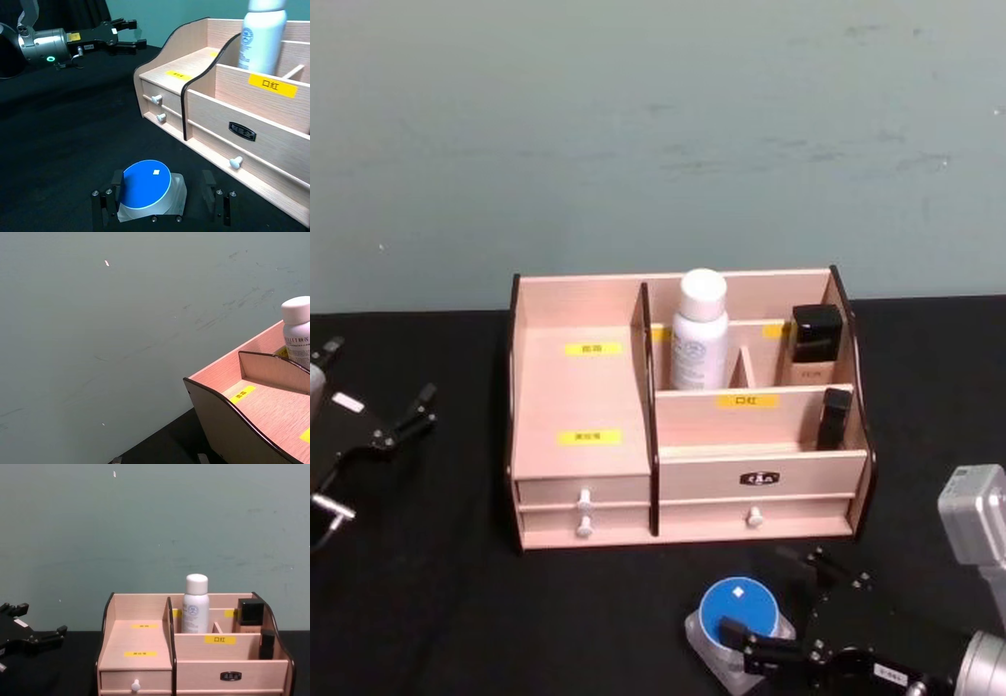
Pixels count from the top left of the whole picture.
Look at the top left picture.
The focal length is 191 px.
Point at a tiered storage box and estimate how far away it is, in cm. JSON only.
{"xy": [227, 97], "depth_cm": 26.2}
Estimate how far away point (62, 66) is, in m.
0.403
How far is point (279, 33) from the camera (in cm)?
20.4
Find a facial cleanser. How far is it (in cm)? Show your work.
Position in the image: (261, 36)
Edges: (242, 29), (281, 38)
Apparent size = √((281 − 242)² + (38 − 29)²) = 40 px
Actual size ≈ 4.3 cm
Depth = focal length × actual size / apparent size = 191 × 4.3 / 40 = 20.5 cm
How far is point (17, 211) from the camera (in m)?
0.237
